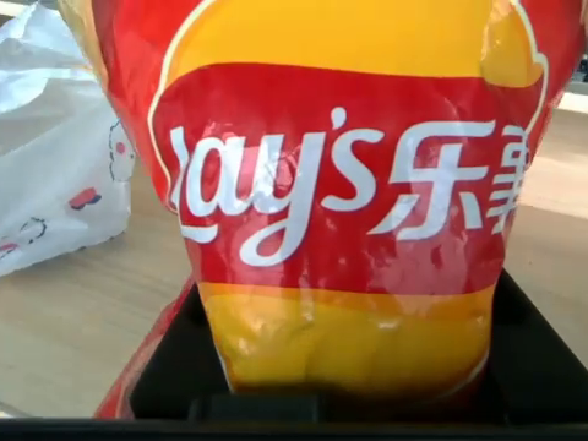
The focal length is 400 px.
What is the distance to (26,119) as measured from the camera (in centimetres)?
44.0

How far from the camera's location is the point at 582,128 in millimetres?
465

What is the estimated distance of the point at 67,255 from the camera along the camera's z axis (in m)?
0.362

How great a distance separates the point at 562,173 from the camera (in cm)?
49.7

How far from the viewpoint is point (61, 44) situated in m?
0.374

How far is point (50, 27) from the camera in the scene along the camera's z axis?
358 mm

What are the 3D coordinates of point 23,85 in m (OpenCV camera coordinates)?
(-0.272, -0.137, 0.419)

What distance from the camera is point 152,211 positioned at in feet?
1.430

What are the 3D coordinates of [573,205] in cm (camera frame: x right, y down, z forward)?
(37.5, -2.0, 51.2)

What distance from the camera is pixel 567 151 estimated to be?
483 mm

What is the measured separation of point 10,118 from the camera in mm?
438
